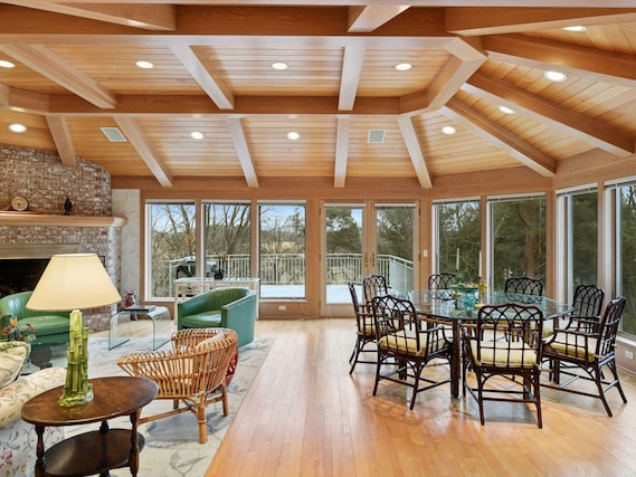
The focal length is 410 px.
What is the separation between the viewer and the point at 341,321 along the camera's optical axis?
284 inches

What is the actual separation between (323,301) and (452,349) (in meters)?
3.90

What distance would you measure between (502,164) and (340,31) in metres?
4.21

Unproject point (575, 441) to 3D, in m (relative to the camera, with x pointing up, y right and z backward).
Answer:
(-1.49, 1.89, -2.94)

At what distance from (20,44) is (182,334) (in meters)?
2.69

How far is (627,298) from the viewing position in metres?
4.67

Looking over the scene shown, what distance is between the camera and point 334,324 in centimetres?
695

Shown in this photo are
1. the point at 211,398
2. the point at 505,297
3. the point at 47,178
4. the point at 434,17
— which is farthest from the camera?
the point at 47,178

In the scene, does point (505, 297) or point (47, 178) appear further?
point (47, 178)

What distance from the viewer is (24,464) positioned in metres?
2.38

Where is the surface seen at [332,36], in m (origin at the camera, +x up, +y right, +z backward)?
(1.54, 0.11, -3.10)

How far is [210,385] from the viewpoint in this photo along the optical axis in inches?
124

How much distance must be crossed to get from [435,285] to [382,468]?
169 inches

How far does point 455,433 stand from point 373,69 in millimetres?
3576

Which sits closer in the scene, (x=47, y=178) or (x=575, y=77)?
(x=575, y=77)

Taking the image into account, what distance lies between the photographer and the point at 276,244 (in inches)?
301

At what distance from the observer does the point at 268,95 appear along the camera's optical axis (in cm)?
500

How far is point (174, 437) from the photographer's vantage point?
3.10 metres

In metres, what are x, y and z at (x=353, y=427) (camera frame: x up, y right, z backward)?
(-1.50, 0.29, -3.22)

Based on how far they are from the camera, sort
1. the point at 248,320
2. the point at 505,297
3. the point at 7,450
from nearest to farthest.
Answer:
the point at 7,450, the point at 505,297, the point at 248,320

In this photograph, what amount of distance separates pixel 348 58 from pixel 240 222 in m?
4.50

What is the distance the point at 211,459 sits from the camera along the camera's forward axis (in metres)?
2.79

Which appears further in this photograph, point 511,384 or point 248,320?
point 248,320
